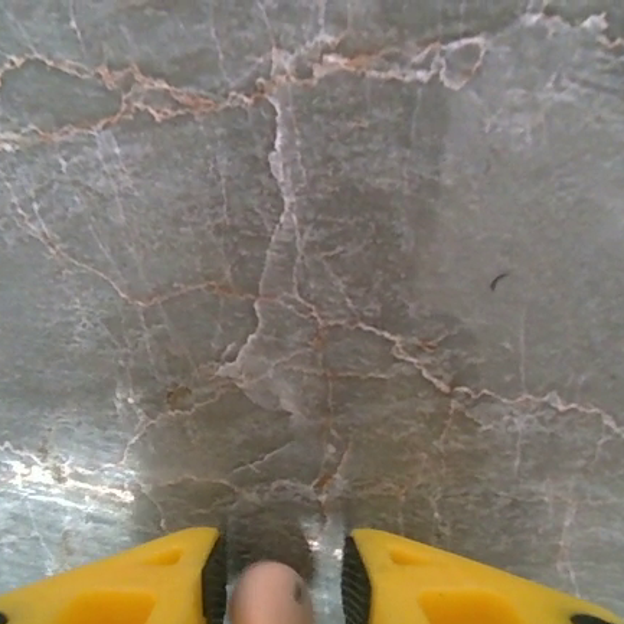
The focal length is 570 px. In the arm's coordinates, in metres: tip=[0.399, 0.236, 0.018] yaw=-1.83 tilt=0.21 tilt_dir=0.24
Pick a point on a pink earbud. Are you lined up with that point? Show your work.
Pink earbud: pixel (270, 605)
Spot straight below the gripper: (286, 553)
Gap right in the picture ≈ -0.001 m
Gap up in the picture ≈ -0.004 m
Picture right, in the arm's axes = (cos(yaw), sin(yaw)) = (cos(-1.83), sin(-1.83)) = (-0.256, -0.967)
Picture up, in the arm's axes = (-sin(yaw), cos(yaw)) = (0.967, -0.256)
Move = gap right × picture right + gap up × picture up = -0.001 × (-0.256, -0.967) + (-0.004) × (0.967, -0.256) = (-0.004, 0.002) m
Target = tip + move = (0.399, 0.236) + (-0.004, 0.002) = (0.395, 0.238) m
Length of the move = √((-0.004)² + 0.002²) = 0.004 m
Lined up (within 0.02 m)? 0.004 < 0.02, so yes
